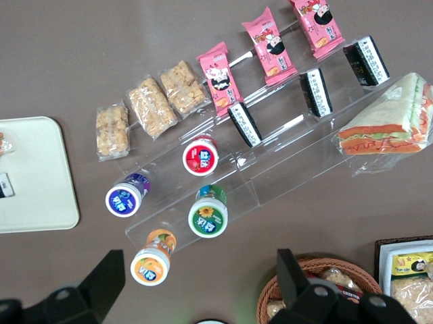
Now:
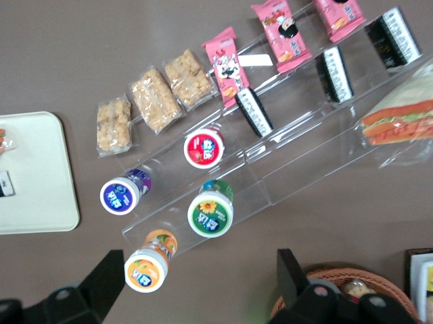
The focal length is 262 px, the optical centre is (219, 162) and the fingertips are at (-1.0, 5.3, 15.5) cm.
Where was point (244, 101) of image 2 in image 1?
[236, 115]
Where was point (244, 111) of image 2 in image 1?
[236, 124]
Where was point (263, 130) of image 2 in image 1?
[253, 141]
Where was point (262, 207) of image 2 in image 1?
[252, 208]
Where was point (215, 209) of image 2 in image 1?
[212, 213]
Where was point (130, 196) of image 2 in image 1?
[133, 200]
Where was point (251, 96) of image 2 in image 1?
[242, 110]
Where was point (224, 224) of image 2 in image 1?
[220, 226]
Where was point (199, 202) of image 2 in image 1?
[198, 207]
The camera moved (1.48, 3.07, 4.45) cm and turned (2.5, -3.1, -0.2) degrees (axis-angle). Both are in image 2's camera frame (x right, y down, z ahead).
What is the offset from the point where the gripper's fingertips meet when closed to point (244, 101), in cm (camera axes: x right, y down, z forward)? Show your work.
Same point in image 1: (236, 115)
Lens distortion: small
Without the rotation = (236, 115) rotated by (-2.5, 3.1, 0.2) degrees = (250, 127)
Parallax in y = 127 − 101 = 26 px
Pixels from centre = 127 − 162 = -35 px
Depth = (focal length × move down − pixels from centre × move ahead) / parallax = (262 × 3.07 − (-35) × 4.45) / 26 = (804.34 − (-155.75)) / 26 = 960.09 / 26 = 36.9 cm
Right of the camera = (x − centre x) × depth / focal length = (244 − 219) × 36.9 / 262 = 3.5 cm
Down from the camera = (y − centre y) × depth / focal length = (101 − 162) × 36.9 / 262 = -8.6 cm
From the fingertips = (right, down, depth) − fingertips = (3.5, -8.6, 36.9) − (-1.0, 5.3, 15.5) = (4.5, -13.9, 21.4) cm
Is that point where the fingertips would close? no
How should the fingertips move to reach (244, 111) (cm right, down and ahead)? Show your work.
Same point in image 1: (236, 124)
Lens distortion: small
Without the rotation = (236, 124) rotated by (-2.5, 3.1, 0.2) degrees = (250, 136)
Parallax in y = 136 − 111 = 25 px
Pixels from centre = 136 − 162 = -26 px
Depth = (focal length × move down − pixels from centre × move ahead) / parallax = (262 × 3.07 − (-26) × 4.45) / 25 = (804.34 − (-115.7)) / 25 = 920.04 / 25 = 36.8 cm
Right of the camera = (x − centre x) × depth / focal length = (244 − 219) × 36.8 / 262 = 3.5 cm
Down from the camera = (y − centre y) × depth / focal length = (111 − 162) × 36.8 / 262 = -7.2 cm
From the fingertips = (right, down, depth) − fingertips = (3.5, -7.2, 36.8) − (-1.0, 5.3, 15.5) = (4.5, -12.5, 21.3) cm
Is that point where the fingertips would close? no
